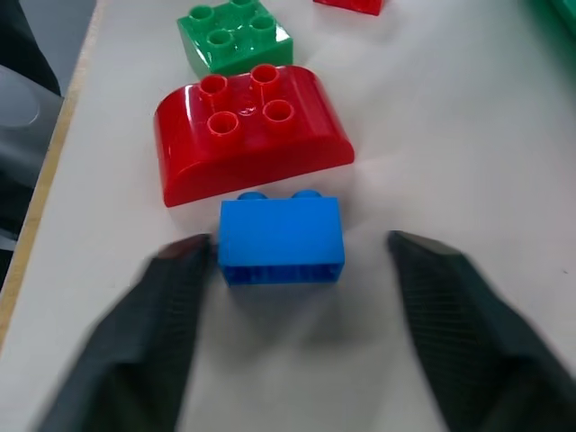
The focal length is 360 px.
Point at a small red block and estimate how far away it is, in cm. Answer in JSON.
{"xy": [261, 126], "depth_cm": 10.5}
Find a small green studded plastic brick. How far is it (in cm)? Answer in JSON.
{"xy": [235, 36], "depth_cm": 12.5}
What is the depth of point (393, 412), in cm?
8.4
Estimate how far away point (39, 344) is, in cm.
9.3
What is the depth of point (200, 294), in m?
0.095
